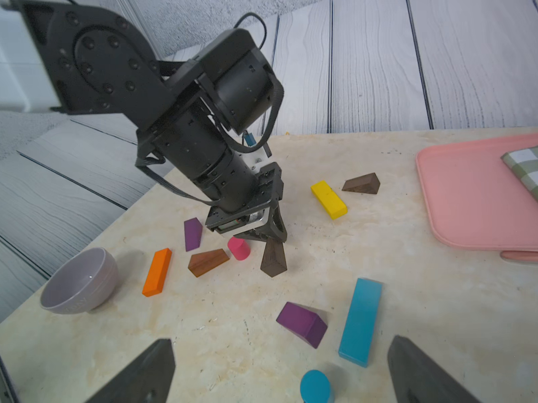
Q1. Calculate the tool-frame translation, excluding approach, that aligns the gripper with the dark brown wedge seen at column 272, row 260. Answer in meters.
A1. left 0.016 m; down 0.101 m

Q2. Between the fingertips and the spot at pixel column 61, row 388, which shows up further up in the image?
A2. the fingertips

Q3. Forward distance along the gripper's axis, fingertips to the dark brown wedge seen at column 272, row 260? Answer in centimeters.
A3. 18.5 cm

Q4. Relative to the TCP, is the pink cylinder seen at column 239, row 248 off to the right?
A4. nope

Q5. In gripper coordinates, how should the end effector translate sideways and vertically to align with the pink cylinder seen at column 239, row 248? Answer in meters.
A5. left 0.074 m; down 0.126 m

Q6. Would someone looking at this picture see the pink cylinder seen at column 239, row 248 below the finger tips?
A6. nope

